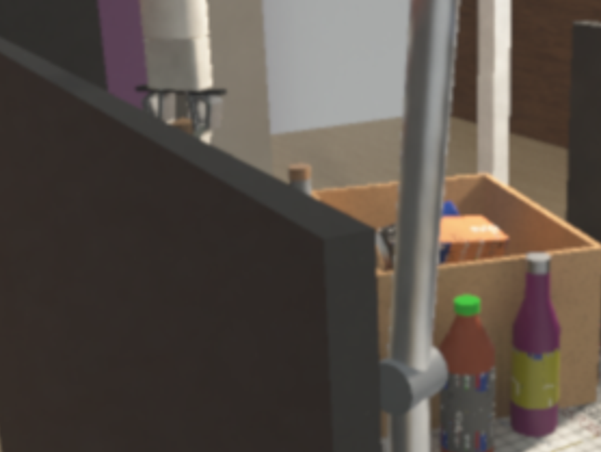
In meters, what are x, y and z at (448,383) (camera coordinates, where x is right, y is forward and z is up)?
(0.174, 1.145, -0.185)

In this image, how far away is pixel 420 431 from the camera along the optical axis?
1063 millimetres

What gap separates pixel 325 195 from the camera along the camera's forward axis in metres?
1.55

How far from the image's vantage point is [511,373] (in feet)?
4.03

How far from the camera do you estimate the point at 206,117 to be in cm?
117.0

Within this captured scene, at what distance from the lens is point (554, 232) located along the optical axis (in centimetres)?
135.4

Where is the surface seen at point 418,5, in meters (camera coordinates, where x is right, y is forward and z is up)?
(0.109, 0.907, 0.203)

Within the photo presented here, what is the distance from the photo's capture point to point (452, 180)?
5.207 ft

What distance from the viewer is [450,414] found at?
115.4 cm

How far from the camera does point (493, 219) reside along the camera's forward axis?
1.58 metres

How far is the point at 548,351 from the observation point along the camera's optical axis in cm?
118.2
